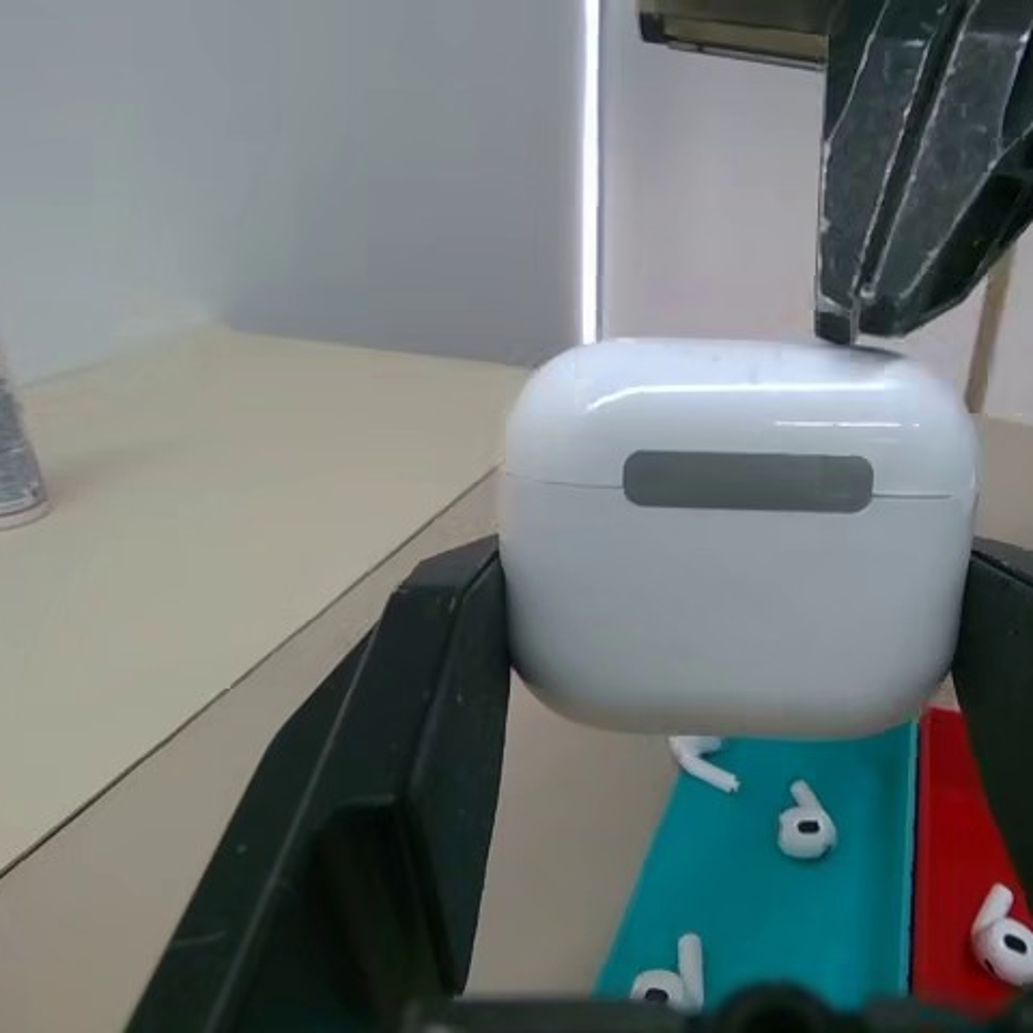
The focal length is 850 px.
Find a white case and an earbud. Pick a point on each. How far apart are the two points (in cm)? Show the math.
White case: at (717, 575), depth ≈ 8.5 cm
Earbud: at (803, 827), depth ≈ 25.5 cm
Gap in the image plane ≈ 9.7 cm
Depth gap = 25.5 - 8.5 = 17.0 cm
Straight-line distance = sqrt(gap in the image plane^2 + depth gap^2) = sqrt(9.7^2 + 17.0^2) = 19.6 cm
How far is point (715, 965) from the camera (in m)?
0.217
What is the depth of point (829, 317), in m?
0.084
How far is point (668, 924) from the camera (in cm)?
22.8
